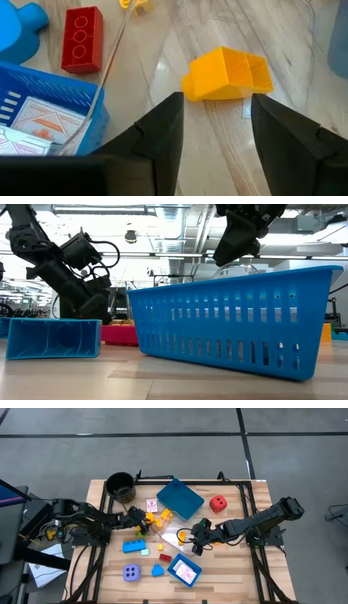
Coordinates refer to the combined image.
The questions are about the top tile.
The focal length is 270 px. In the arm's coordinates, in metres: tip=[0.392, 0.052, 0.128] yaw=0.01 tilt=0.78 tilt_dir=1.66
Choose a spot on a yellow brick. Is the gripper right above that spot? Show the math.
Yellow brick: at (228, 76)
Spot straight below the gripper: (216, 143)
Error right in the picture ≈ 0.009 m
Error up in the picture ≈ 0.042 m
Picture right, in the arm's axes = (cos(yaw), sin(yaw)) = (cos(0.01), sin(0.01)) = (1.000, 0.010)
Picture up, in the arm's axes = (-sin(yaw), cos(yaw)) = (-0.010, 1.000)
Move = error right * picture right + error up * picture up = 0.009 * (1.000, 0.010) + 0.042 * (-0.010, 1.000) = (0.009, 0.042) m
New position = tip + move = (0.392, 0.052) + (0.009, 0.042) = (0.401, 0.094) m
Distance to move = sqrt(0.009^2 + 0.042^2) = 0.043 m
Lined up (within 0.02 m)? 0.043 >= 0.02, so no
